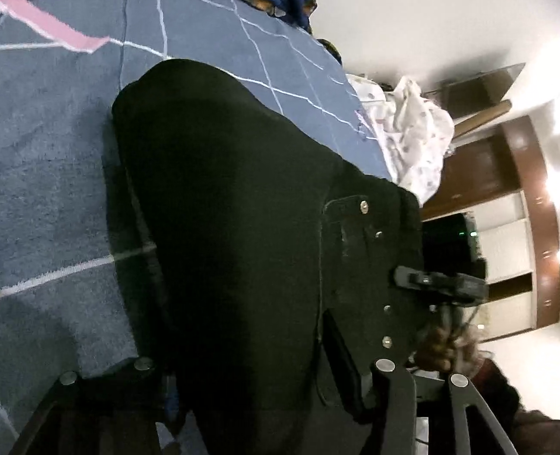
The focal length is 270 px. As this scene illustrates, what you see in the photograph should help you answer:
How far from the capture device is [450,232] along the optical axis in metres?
0.281

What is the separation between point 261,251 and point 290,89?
24.8 cm

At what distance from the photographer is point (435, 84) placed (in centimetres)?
112.9

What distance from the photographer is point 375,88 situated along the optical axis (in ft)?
2.898

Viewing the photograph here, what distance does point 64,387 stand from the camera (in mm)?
50

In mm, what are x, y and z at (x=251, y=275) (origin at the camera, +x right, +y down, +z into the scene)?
(-10, 17, 91)

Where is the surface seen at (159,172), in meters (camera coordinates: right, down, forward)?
(-0.042, -0.020, 0.087)

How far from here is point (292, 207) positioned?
11.4 centimetres

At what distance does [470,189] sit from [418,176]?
10.736 feet

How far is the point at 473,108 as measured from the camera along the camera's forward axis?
4.392 feet

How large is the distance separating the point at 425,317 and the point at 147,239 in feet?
0.907

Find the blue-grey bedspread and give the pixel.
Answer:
(24,193)

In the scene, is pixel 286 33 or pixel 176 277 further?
pixel 286 33

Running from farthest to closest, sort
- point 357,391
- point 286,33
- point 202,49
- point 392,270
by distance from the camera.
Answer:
point 286,33 > point 392,270 > point 202,49 > point 357,391

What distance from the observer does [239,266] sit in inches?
3.52

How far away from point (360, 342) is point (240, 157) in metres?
0.083

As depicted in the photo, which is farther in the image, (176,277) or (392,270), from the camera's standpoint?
(392,270)

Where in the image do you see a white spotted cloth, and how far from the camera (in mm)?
(413,133), 967 mm

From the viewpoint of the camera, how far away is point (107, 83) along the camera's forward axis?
0.102m
